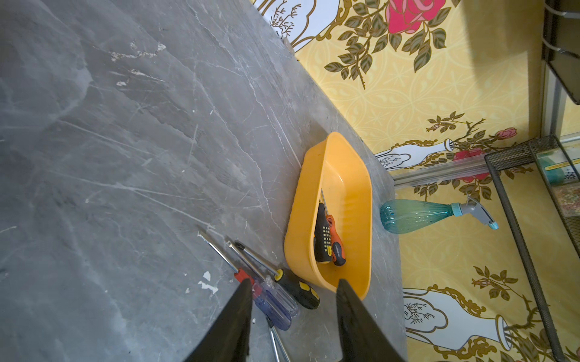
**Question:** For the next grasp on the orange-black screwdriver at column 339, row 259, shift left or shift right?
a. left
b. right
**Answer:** b. right

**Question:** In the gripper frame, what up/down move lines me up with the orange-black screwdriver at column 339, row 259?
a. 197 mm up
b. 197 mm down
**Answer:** b. 197 mm down

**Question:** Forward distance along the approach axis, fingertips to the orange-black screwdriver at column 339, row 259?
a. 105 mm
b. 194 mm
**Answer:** b. 194 mm

